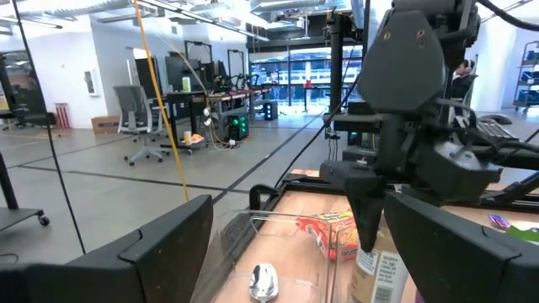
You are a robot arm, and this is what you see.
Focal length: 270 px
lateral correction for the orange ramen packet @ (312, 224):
right
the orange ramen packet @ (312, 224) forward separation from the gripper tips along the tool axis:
327mm
